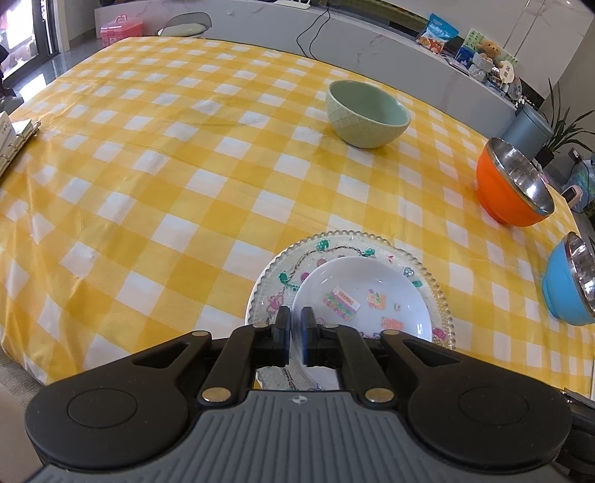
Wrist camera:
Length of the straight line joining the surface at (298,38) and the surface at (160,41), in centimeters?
About 123.1 cm.
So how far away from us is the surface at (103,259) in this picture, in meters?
Depth: 0.179 m.
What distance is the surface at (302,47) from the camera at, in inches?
It's roughly 52.8 in from the lens.
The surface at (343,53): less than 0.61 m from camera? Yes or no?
no
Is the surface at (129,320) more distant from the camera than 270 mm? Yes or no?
no
